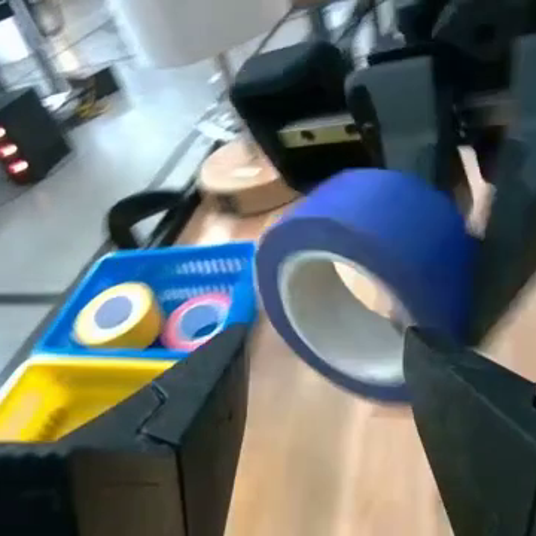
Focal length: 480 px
How far does the blue tape roll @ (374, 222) sit to either side of the jaws?
0.4 inches to the right

How far does the blue tape roll lie from the point of view of this shot?
4.3 inches

From the hand camera, give the blue tape roll's vertical offset from the gripper centerline.
1.1 inches up

